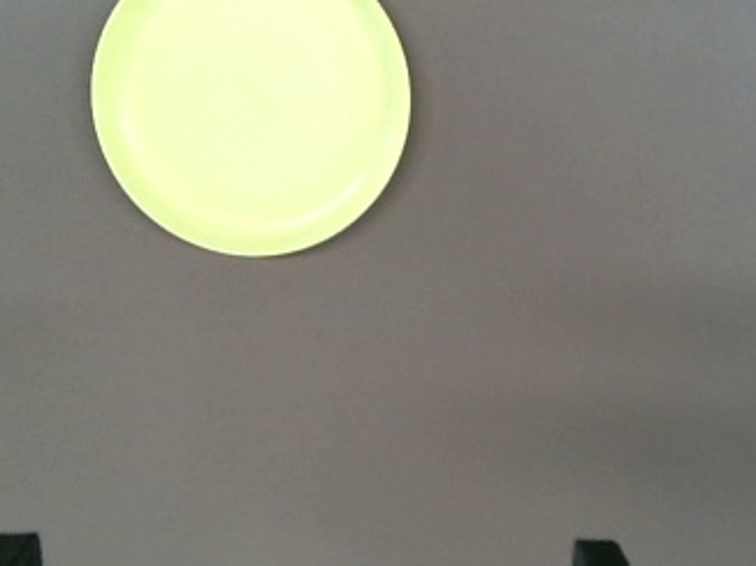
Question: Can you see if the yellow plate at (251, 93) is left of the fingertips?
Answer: Yes.

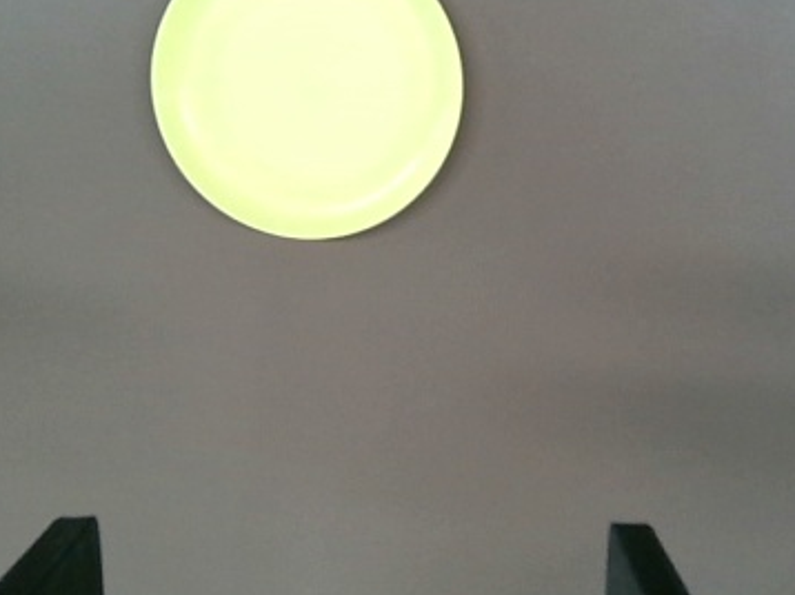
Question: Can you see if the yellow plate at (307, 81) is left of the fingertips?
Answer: Yes.

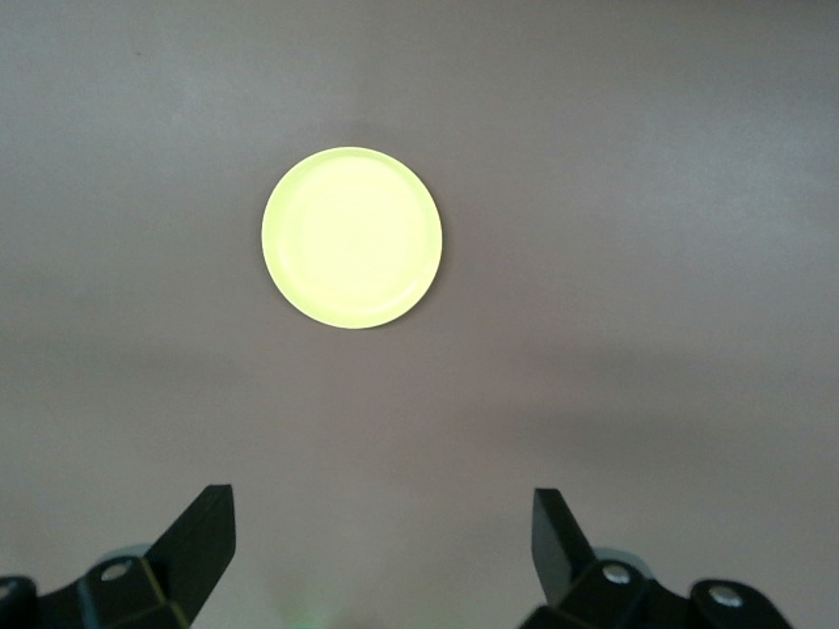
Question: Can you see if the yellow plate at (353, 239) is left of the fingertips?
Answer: Yes.

